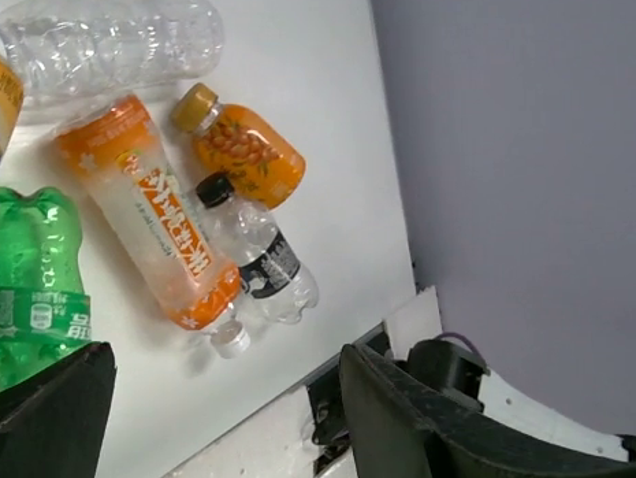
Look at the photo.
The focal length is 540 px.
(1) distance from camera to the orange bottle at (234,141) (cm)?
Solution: 44.4 cm.
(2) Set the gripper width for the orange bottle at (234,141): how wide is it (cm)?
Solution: 5.6 cm.
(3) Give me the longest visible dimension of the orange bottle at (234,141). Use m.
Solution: 0.121 m.
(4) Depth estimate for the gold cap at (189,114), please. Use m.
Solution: 0.438 m.
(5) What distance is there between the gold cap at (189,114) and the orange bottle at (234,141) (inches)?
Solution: 1.7 in.
